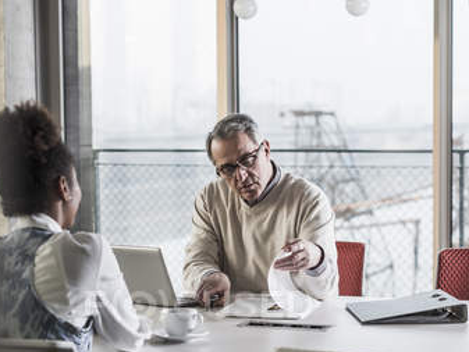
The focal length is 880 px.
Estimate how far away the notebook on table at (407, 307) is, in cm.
249.2
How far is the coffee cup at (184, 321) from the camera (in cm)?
233.2
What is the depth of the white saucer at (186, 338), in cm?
235.5
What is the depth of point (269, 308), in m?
2.73
